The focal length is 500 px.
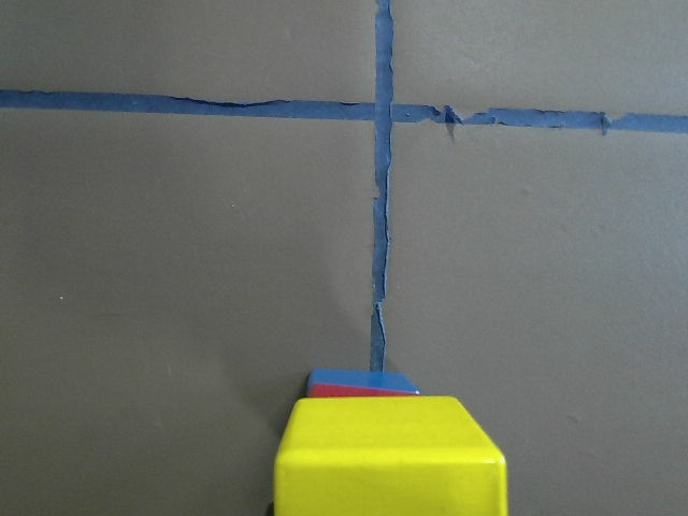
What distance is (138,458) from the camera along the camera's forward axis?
0.260 meters

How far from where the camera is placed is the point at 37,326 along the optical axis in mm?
261

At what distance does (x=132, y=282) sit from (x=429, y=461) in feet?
0.650

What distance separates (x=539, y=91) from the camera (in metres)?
0.280

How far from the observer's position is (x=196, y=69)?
0.894 feet

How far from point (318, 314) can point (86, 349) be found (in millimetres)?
123

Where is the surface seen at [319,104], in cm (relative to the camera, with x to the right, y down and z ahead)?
(-1.4, -8.6, 27.4)

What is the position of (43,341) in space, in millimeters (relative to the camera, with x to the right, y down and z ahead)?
(-157, 42, 261)

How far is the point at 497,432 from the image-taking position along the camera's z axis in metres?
0.269

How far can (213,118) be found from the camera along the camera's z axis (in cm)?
27.2

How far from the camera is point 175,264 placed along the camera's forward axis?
26.6 cm

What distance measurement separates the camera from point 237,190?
0.886 feet

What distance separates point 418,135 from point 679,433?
21.8 centimetres

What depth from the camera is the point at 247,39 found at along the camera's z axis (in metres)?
0.275

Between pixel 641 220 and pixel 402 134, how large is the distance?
0.142 m

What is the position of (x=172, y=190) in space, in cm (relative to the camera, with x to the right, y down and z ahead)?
(-9.2, -3.8, 26.8)

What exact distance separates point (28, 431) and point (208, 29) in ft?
0.767

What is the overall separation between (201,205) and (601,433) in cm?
24.9
